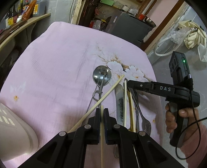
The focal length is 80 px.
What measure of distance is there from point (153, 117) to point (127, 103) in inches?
3.84

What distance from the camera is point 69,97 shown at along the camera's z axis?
14.0 centimetres

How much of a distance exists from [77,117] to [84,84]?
0.07 meters

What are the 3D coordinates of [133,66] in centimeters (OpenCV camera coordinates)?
(10.2, -6.1, 26.6)

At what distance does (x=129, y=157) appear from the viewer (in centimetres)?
3.6

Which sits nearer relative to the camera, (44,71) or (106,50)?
(44,71)

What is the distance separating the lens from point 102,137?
0.368 ft

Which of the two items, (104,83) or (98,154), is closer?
(98,154)

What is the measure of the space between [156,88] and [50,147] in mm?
167

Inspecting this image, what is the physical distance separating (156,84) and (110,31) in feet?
3.48

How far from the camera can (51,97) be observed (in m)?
0.13

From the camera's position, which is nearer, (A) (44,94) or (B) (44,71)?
(A) (44,94)

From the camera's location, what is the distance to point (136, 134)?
6.3 centimetres

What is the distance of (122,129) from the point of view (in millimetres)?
70

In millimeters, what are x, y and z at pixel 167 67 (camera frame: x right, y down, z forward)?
(550, -153, 540)

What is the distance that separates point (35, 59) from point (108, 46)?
0.794 ft

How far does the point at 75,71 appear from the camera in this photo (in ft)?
0.56

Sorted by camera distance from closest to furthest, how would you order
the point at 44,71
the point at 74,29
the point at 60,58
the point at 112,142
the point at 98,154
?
the point at 112,142 → the point at 98,154 → the point at 44,71 → the point at 60,58 → the point at 74,29

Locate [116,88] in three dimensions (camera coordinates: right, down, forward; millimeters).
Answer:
(31, 11, 188)

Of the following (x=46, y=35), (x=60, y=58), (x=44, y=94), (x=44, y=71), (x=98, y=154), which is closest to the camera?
(x=98, y=154)

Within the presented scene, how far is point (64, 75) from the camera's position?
0.521ft

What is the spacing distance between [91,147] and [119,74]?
0.607 feet

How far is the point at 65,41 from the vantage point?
20.9cm
